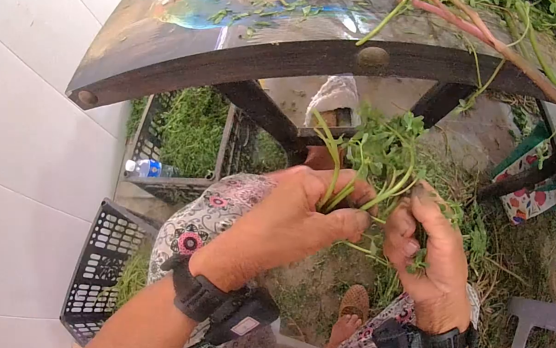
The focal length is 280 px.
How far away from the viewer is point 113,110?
111.3 cm

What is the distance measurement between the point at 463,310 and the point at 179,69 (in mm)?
360

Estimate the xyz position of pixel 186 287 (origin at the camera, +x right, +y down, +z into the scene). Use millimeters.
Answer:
(-69, 84, 191)

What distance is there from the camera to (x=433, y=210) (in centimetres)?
20.4

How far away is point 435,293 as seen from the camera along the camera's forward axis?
0.205 meters

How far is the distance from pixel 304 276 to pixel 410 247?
695mm

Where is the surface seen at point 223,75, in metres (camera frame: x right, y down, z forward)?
(-0.055, -0.101, 0.274)

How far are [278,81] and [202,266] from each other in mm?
1056

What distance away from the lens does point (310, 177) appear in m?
0.210

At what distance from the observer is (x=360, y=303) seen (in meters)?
0.764

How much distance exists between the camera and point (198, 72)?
268mm

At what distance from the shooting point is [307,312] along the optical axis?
2.666ft

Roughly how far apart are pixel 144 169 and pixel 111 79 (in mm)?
627

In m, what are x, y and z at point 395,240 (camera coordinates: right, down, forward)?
(0.101, 0.055, 0.223)

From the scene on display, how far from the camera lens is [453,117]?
941 millimetres

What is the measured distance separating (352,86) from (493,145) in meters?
0.810

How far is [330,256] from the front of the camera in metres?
0.866
